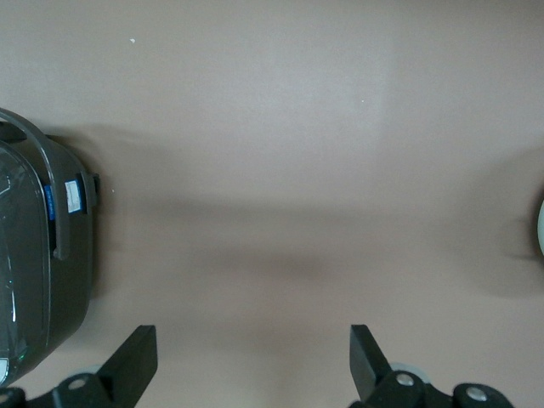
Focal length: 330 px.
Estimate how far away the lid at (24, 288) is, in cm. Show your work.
True size ~ 27.1 cm
Opposite edges: (24, 159), (24, 359)
Size in pixels = 359 - 159 = 200 px
Distance = focal length * true size / size in pixels = 330 * 27.1 / 200 = 44.7 cm
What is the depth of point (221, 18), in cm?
50.7
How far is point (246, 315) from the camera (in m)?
0.59
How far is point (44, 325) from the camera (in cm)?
45.2
